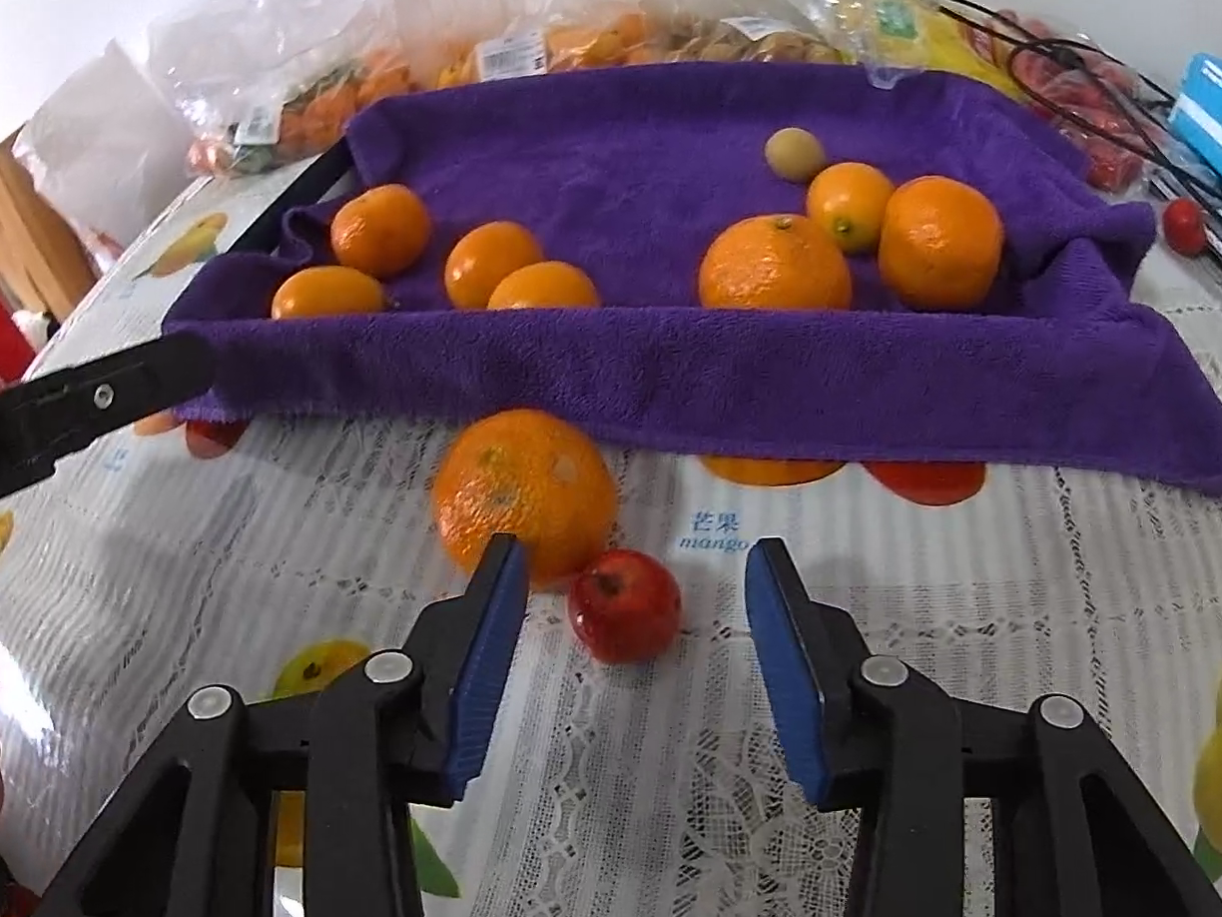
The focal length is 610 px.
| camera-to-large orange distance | 0.13 meters |
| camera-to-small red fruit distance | 0.12 meters |
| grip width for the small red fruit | 0.02 meters |
